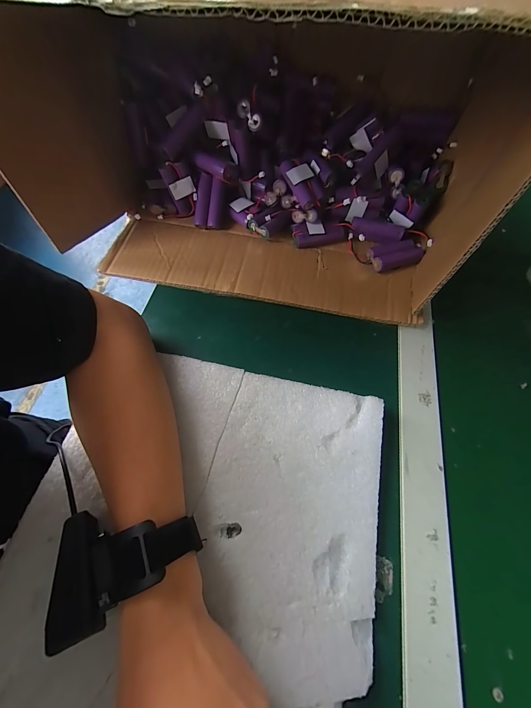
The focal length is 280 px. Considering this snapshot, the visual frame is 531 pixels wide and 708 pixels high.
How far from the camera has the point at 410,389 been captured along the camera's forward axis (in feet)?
0.989

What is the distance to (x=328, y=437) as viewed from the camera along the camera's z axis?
263 millimetres

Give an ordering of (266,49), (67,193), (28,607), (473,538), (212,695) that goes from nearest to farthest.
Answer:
(212,695), (28,607), (266,49), (67,193), (473,538)

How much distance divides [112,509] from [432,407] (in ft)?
0.978

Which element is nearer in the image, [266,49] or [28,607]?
[28,607]

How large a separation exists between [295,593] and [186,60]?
0.529 metres

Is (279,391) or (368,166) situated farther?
(368,166)

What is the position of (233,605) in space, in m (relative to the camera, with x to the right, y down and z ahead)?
(-0.023, 0.184, 0.208)

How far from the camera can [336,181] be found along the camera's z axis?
0.364 metres

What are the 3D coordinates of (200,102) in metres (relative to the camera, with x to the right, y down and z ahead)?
(-0.075, -0.292, 0.330)

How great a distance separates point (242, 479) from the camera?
246mm

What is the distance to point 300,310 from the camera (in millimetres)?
341

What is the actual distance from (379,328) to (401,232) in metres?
0.135

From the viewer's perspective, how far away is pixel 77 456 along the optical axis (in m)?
0.249

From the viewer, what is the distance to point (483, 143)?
32.5 centimetres

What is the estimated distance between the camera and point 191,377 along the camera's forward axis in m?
0.287

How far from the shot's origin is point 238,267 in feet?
1.179

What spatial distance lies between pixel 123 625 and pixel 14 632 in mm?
103

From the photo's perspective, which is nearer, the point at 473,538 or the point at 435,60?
the point at 435,60

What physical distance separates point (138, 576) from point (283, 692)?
127 millimetres

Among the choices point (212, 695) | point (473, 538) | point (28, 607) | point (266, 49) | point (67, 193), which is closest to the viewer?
point (212, 695)

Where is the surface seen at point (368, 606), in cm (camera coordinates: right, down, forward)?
(7.6, 18.6, 21.0)
